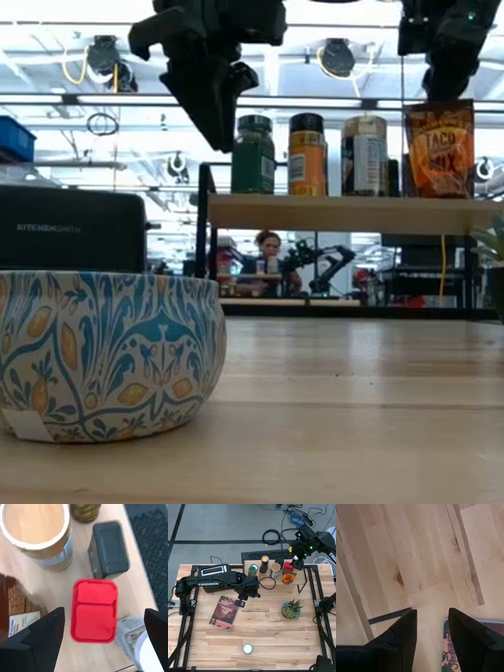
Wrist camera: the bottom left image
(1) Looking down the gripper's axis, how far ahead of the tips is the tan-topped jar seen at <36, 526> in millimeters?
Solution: approx. 42 mm
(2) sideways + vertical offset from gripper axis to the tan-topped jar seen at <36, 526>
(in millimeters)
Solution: left: 57 mm, up: 60 mm
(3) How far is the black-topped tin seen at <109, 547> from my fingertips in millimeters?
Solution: approx. 82 mm
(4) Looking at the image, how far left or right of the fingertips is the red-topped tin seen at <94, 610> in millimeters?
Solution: left: 8 mm
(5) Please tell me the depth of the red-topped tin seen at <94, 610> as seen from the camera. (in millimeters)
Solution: approx. 135 mm
